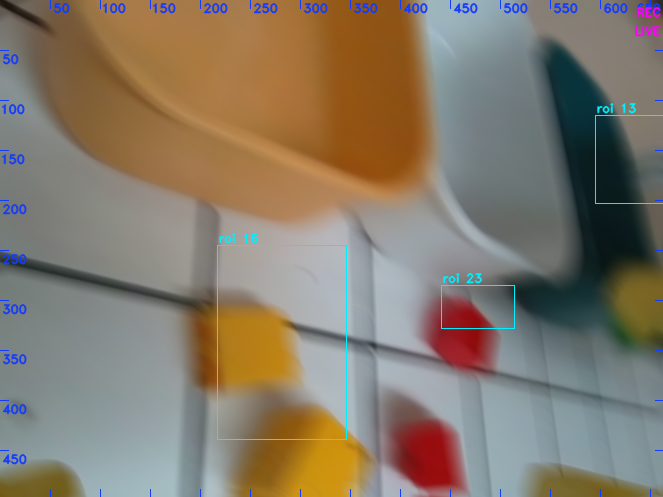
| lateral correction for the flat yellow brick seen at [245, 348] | left: 2 centimetres |
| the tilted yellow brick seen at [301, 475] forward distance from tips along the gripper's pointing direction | 7 centimetres |
